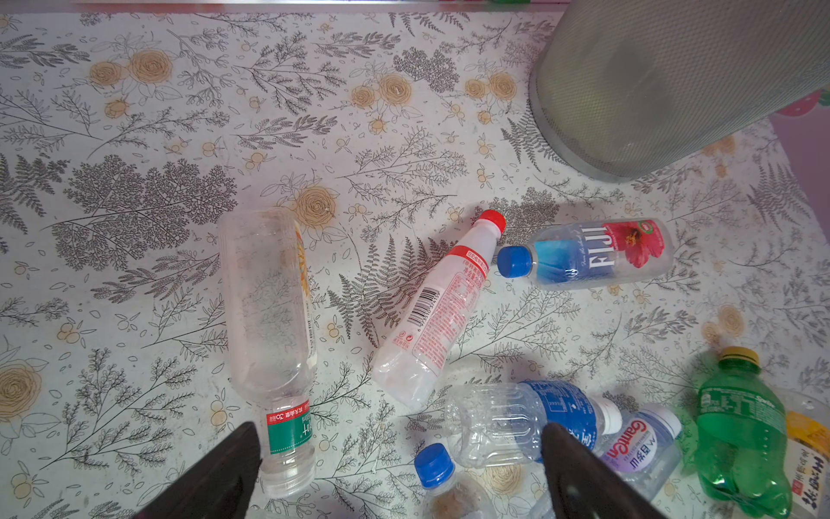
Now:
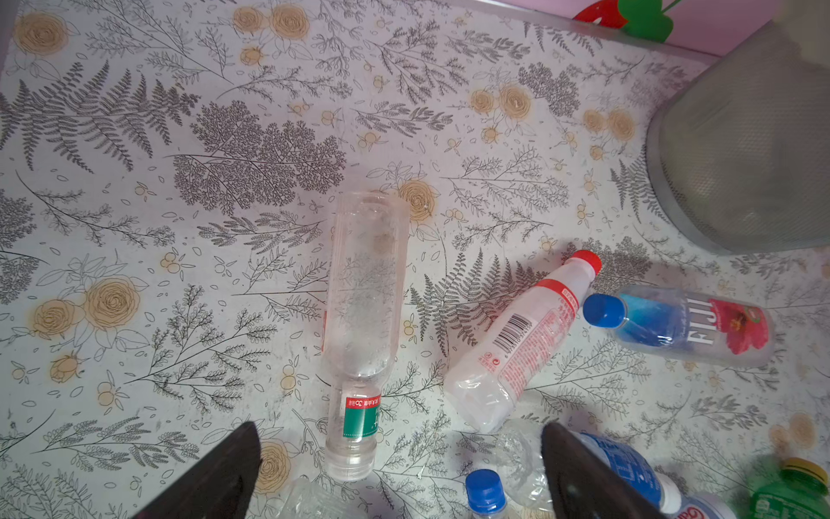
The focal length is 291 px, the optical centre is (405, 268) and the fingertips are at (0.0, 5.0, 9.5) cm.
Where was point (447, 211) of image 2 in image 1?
[349, 208]
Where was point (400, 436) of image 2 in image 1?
[347, 437]
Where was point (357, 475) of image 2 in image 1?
[297, 487]
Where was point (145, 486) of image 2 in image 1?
out of view
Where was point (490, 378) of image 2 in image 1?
[405, 355]
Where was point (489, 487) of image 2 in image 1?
[434, 459]
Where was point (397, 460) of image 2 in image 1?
[348, 461]
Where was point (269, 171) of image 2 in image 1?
[157, 215]
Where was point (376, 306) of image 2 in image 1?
[294, 318]
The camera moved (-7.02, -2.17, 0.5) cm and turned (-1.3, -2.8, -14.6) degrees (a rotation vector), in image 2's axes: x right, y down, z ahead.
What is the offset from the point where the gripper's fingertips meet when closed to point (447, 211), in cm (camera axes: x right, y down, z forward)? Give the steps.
In image 1: (349, 208)
Lens distortion: small
Corrected for the turn = (349, 208) rotated by (1.3, 2.8, 14.6) degrees = (381, 191)
Parallax in x = 381 − 447 = -66 px
Pixels from centre = 381 − 405 = -24 px
Depth = (focal length × move right − pixels from centre × move ahead) / parallax = (291 × (-7.02) − (-24) × 0.5) / (-66) = (-2042.82 − (-12)) / (-66) = -2030.82 / (-66) = 30.8 cm
Right of the camera ≈ 4.4 cm
Down from the camera ≈ -5.7 cm
From the fingertips = (right, down, depth) − fingertips = (4.4, -5.7, 30.8) − (0.0, 5.0, 9.5) = (4.4, -10.7, 21.3) cm
Is that point where the fingertips would close? no
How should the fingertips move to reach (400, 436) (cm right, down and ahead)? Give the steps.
In image 1: (347, 437)
Lens distortion: small
Corrected for the turn = (347, 437) rotated by (1.3, 2.8, 14.6) degrees = (323, 409)
Parallax in x = 323 − 400 = -77 px
Pixels from centre = 323 − 405 = -82 px
Depth = (focal length × move right − pixels from centre × move ahead) / parallax = (291 × (-7.02) − (-82) × 0.5) / (-77) = (-2042.82 − (-41)) / (-77) = -2001.82 / (-77) = 26.0 cm
Right of the camera ≈ -0.4 cm
Down from the camera ≈ 14.0 cm
From the fingertips = (right, down, depth) − fingertips = (-0.4, 14.0, 26.0) − (0.0, 5.0, 9.5) = (-0.4, 9.0, 16.5) cm
Is that point where the fingertips would close? no
